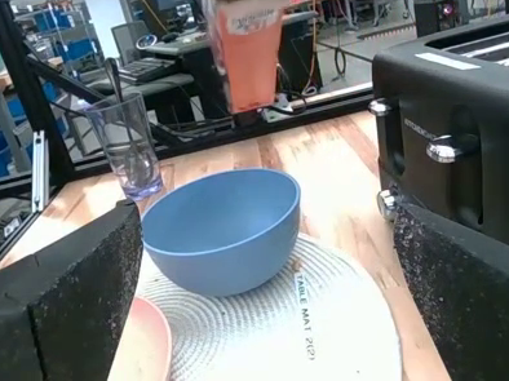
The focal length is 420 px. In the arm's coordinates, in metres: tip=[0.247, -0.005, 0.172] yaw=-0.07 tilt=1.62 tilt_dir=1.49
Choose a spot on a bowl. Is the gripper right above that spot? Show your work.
Bowl: at (220, 226)
Going straight down, the gripper lands: below the image
Gap right in the image ≈ -0.060 m
Gap up in the image ≈ 0.296 m
Image right, in the arm's axes = (cos(yaw), sin(yaw)) = (cos(-0.07), sin(-0.07)) = (0.998, -0.070)
Image up, in the arm's axes = (-sin(yaw), cos(yaw)) = (0.070, 0.998)
Move = gap right × image right + gap up × image up = -0.060 × (0.998, -0.070) + 0.296 × (0.070, 0.998) = (-0.039, 0.300) m
Goal = tip + move = (0.247, -0.005) + (-0.039, 0.300) = (0.208, 0.295) m
Length of the move = √((-0.039)² + 0.300²) = 0.303 m
Lined up (within 0.02 m)? 0.303 ≥ 0.02, so no
